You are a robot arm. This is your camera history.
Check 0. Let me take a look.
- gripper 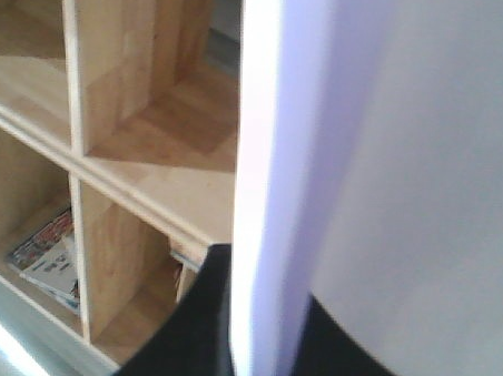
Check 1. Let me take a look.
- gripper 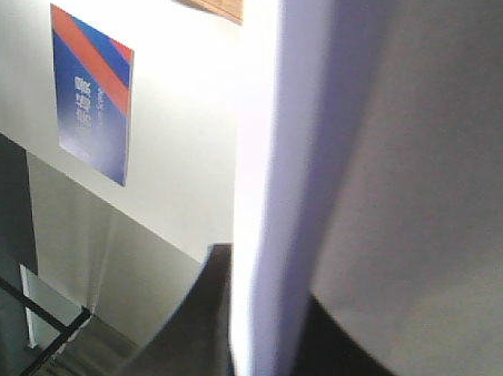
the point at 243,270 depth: 0.105m
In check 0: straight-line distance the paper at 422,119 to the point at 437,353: 0.183m
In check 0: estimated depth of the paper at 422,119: 0.367m
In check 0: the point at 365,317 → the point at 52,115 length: 0.540m
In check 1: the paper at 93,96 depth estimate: 1.674m
